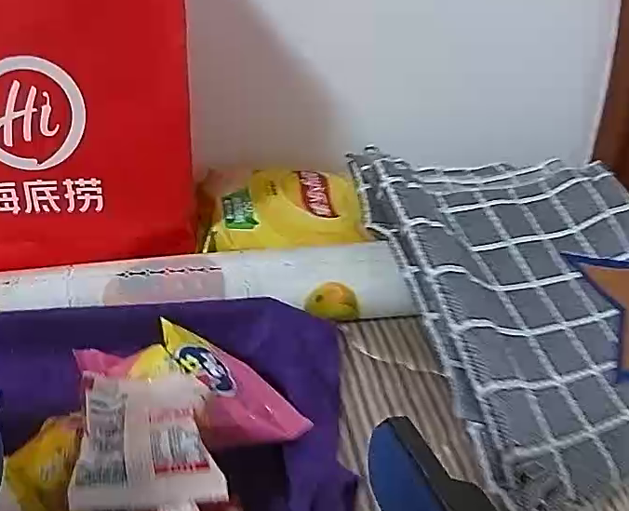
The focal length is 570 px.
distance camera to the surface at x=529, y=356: 36.3cm.
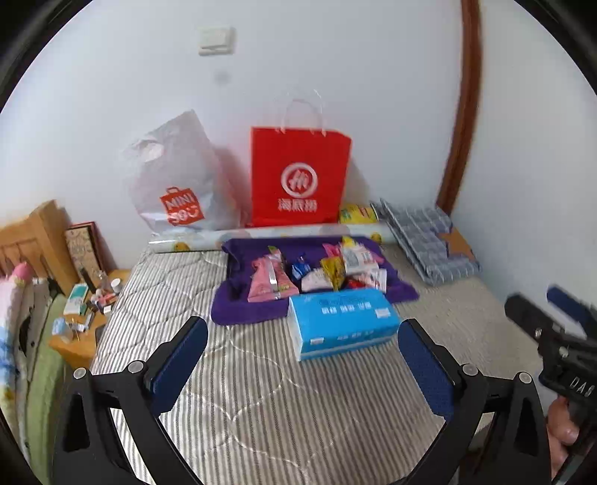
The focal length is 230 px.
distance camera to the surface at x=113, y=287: 50.2cm.
